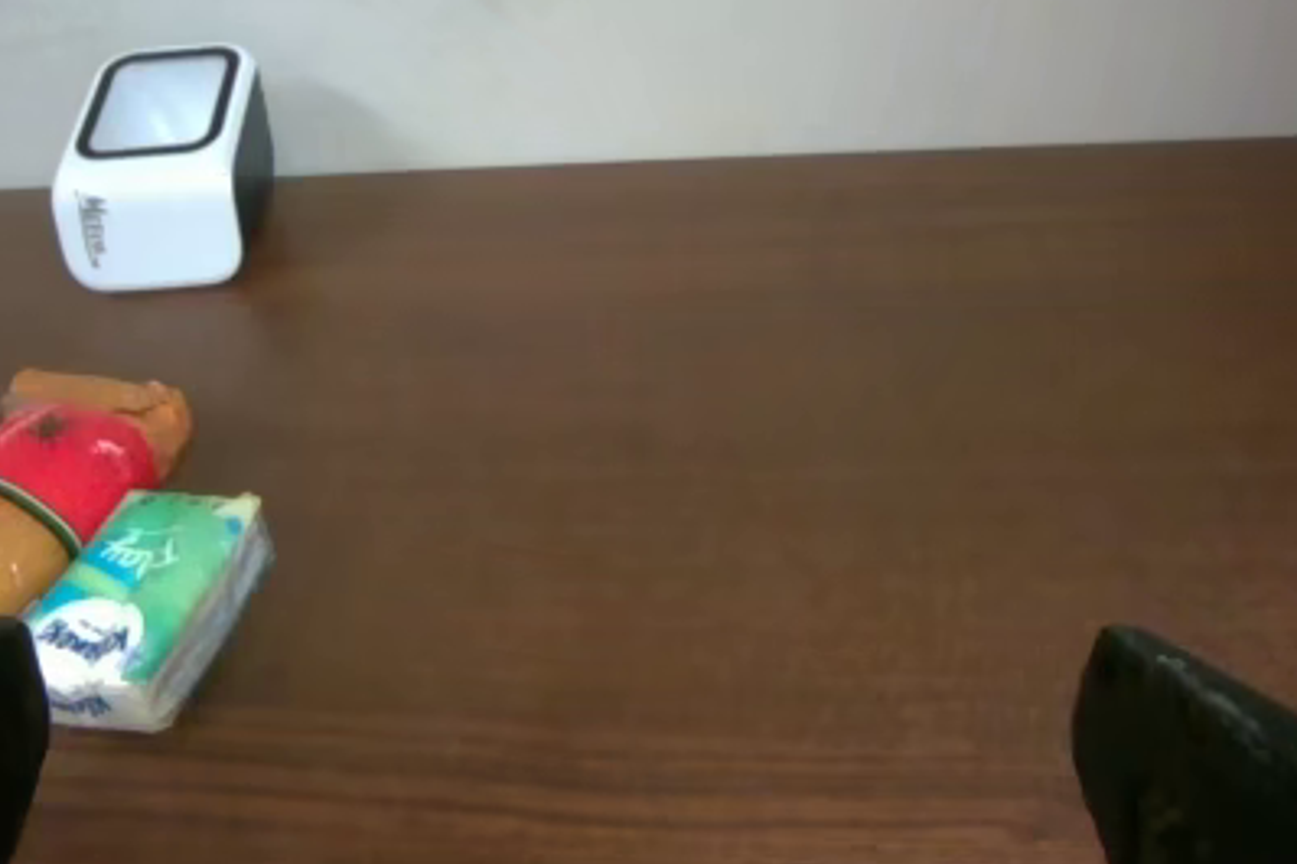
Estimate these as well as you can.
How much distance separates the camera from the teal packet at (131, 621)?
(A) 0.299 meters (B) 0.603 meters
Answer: (A)
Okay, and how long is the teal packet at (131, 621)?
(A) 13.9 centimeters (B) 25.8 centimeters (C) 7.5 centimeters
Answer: (C)
